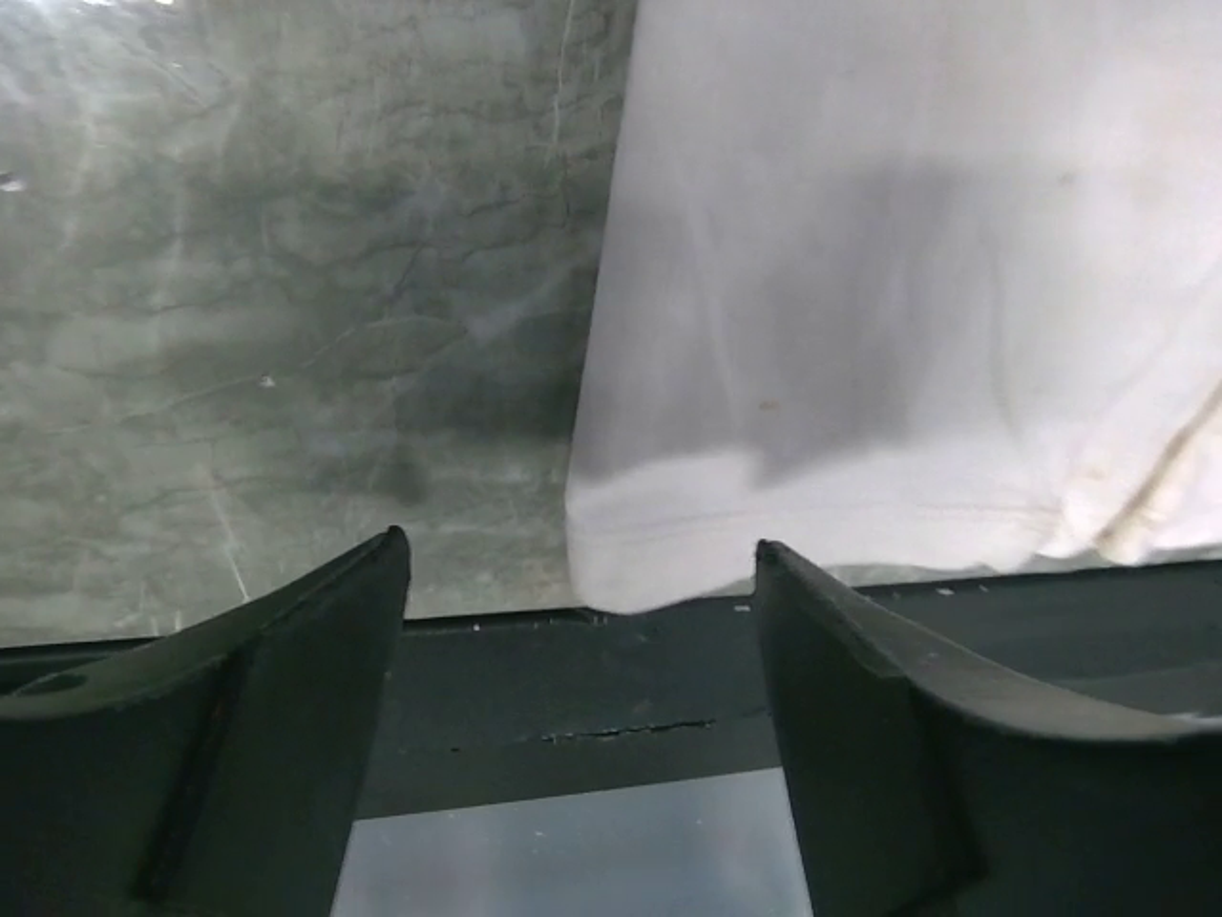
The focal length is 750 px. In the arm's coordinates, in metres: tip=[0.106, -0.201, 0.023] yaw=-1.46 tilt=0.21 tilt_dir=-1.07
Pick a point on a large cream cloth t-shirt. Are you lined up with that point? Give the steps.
Large cream cloth t-shirt: at (909, 300)
Where the gripper would land: (565, 483)
Gap right in the image ≈ 0.065 m
Gap up in the image ≈ 0.041 m
Image right, in the arm's axes = (cos(yaw), sin(yaw)) = (cos(-1.46), sin(-1.46)) = (0.111, -0.994)
Image up, in the arm's axes = (-sin(yaw), cos(yaw)) = (0.994, 0.111)
Move = gap right × image right + gap up × image up = 0.065 × (0.111, -0.994) + 0.041 × (0.994, 0.111) = (0.048, -0.060) m
New position = tip + move = (0.106, -0.201) + (0.048, -0.060) = (0.154, -0.261) m
Length of the move = √(0.048² + (-0.060)²) = 0.077 m
Lined up (within 0.02 m)? 0.077 ≥ 0.02, so no
